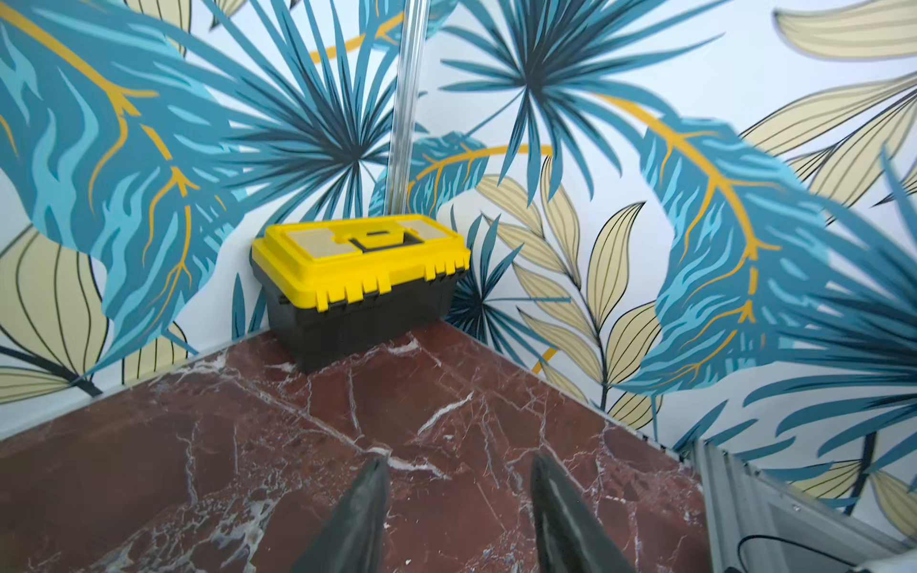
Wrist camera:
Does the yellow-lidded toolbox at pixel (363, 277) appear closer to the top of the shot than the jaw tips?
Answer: yes
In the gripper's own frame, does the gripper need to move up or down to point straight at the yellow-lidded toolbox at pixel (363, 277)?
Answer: down
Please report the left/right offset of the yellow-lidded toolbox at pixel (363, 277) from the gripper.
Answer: left: 5.5 inches
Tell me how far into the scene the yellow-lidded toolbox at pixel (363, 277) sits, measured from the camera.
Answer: roughly 18.8 inches
